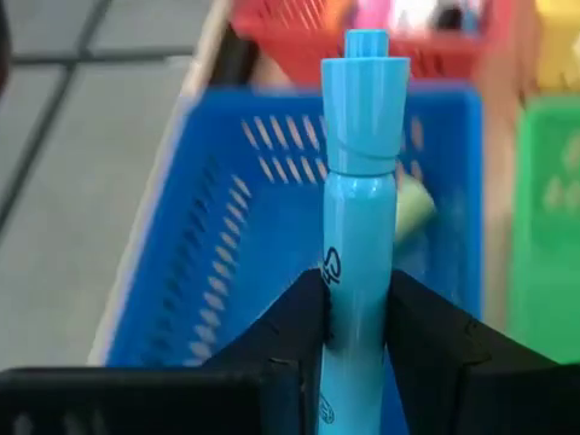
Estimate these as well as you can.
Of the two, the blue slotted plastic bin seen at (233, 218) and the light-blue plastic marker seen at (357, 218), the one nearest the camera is the light-blue plastic marker.
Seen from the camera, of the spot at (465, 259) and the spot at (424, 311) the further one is the spot at (465, 259).
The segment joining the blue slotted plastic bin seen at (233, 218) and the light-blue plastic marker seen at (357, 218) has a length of 11.1 cm.
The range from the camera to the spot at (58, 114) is 155.3 cm.
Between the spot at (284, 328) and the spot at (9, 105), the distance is 201.6 cm.
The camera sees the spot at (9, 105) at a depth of 166.9 cm.
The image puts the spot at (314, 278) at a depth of 9.7 cm.
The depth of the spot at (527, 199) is 10.7 cm.
